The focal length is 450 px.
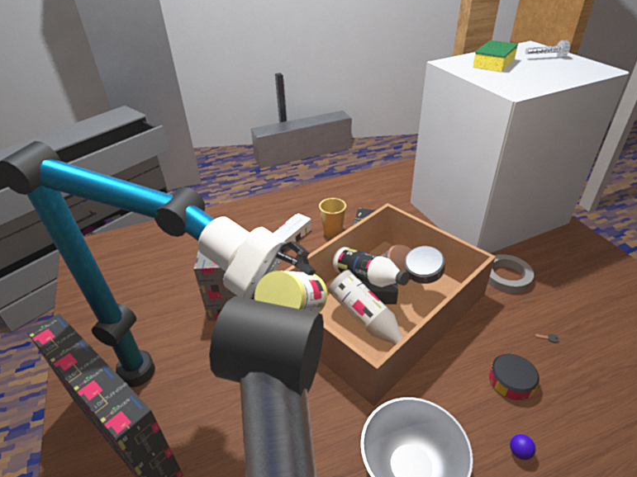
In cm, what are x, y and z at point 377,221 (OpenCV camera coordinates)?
(15.1, -4.3, 113.7)

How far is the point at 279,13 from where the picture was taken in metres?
2.593

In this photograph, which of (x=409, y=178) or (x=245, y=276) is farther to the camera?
(x=409, y=178)

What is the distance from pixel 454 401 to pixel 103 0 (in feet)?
7.166

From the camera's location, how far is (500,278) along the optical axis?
1058 millimetres

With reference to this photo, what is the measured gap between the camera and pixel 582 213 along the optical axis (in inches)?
93.07

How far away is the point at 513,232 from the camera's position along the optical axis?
115.5cm

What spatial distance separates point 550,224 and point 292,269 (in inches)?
29.09

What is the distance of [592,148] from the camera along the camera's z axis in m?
1.095

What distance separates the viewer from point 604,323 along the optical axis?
3.202 feet

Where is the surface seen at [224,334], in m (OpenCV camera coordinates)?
(-0.066, 0.067, 0.310)

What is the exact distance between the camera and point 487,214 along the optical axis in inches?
41.79

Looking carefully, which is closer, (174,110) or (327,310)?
(327,310)

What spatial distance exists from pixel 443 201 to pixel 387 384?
21.93 inches

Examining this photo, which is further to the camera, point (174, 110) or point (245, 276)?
point (174, 110)

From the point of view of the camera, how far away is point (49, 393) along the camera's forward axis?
2.894 feet

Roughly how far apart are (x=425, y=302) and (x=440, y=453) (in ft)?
1.158
